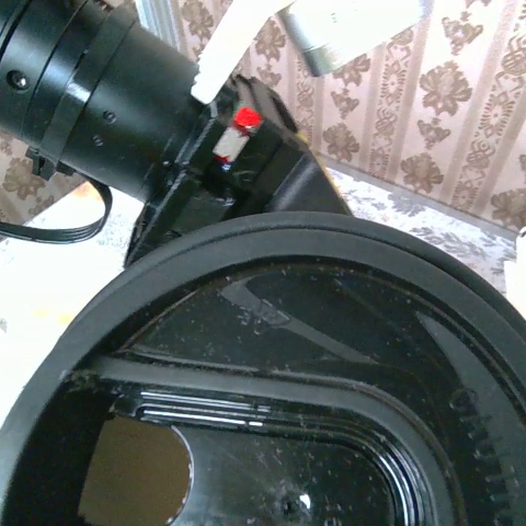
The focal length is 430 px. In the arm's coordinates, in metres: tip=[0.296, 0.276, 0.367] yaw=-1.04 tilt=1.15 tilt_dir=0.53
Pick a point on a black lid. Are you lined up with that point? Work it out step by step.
Black lid: pixel (297, 362)
Spot straight below the gripper: (294, 425)
Offset right in the picture ~ 0.001 m
Offset up in the picture ~ 0.002 m
Picture right, in the arm's axes = (cos(yaw), sin(yaw)) = (cos(-1.04), sin(-1.04)) = (0.506, -0.862)
Picture up, in the arm's axes = (-sin(yaw), cos(yaw)) = (0.862, 0.506)
Move = offset right * picture right + offset up * picture up = 0.001 * (0.506, -0.862) + 0.002 * (0.862, 0.506) = (0.002, 0.000) m
New position = tip + move = (0.296, 0.276) + (0.002, 0.000) = (0.298, 0.276) m
Length of the move = sqrt(0.002**2 + 0.000**2) = 0.002 m
Lined up (within 0.02 m)? 0.002 < 0.02, so yes
